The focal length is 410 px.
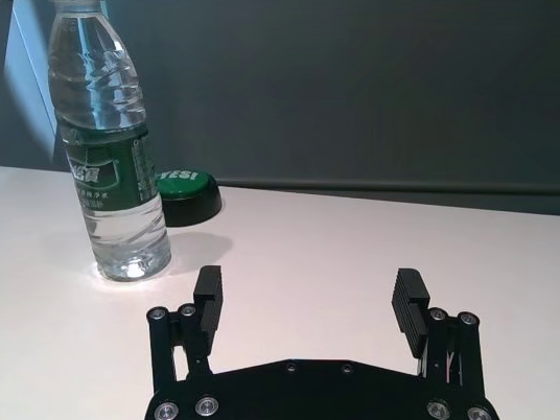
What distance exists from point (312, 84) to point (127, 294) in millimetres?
739

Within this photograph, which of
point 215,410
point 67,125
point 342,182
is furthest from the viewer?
point 342,182

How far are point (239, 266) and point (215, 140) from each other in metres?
0.71

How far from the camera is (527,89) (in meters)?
0.91

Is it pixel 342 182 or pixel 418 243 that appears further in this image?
pixel 342 182

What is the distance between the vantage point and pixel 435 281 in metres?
0.34

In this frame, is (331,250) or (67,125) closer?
(67,125)

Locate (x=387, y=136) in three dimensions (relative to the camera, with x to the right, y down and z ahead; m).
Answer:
(0.255, -0.175, 0.988)

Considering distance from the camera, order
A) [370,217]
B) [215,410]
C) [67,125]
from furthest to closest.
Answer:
[370,217]
[67,125]
[215,410]

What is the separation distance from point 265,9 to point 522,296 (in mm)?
773

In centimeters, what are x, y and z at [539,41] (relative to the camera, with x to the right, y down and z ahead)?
(54.1, -35.2, 86.5)

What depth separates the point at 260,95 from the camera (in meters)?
0.97

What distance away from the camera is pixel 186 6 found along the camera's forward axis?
889 mm

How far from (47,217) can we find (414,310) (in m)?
0.41

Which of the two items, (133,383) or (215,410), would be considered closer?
(215,410)

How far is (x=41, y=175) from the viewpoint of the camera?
0.54 meters

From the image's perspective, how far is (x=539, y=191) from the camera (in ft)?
2.75

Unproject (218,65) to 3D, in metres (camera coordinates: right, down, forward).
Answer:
(-0.138, -0.326, 0.941)

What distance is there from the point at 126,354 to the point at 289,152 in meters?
0.80

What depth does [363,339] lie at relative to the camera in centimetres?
28.2

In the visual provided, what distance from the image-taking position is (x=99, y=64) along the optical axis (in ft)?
0.87

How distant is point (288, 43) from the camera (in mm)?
908

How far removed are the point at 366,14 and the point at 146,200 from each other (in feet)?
2.41
